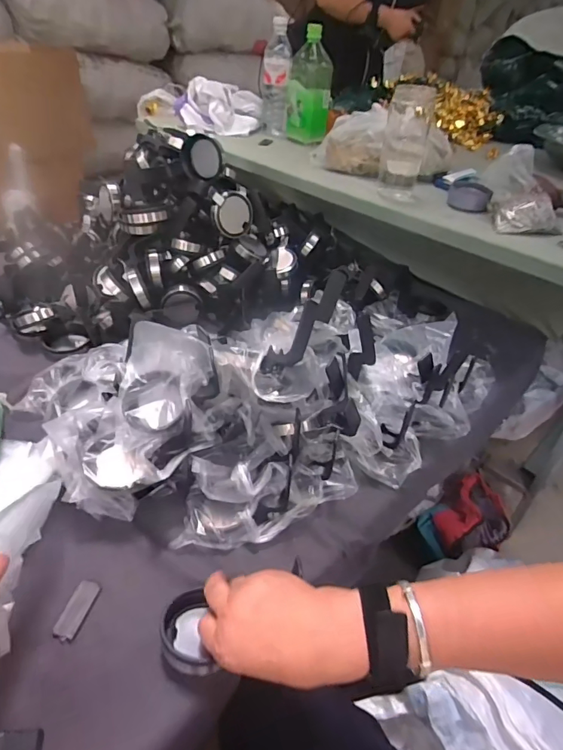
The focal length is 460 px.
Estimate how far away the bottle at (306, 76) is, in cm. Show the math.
Edge pixels: (315, 23), (305, 144)
True size ≈ 26.9 cm
Size in the image = √((315 - 305)² + (144 - 23)²) = 121 px
Distance from the camera = focal length × true size / size in the image = 460 × 26.9 / 121 = 102.3 cm
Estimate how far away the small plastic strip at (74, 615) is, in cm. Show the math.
Edge pixels: (94, 581), (60, 641)
True size ≈ 6.3 cm
Size in the image = √((94 - 60)² + (641 - 581)²) = 69 px
Distance from the camera = focal length × true size / size in the image = 460 × 6.3 / 69 = 42.0 cm
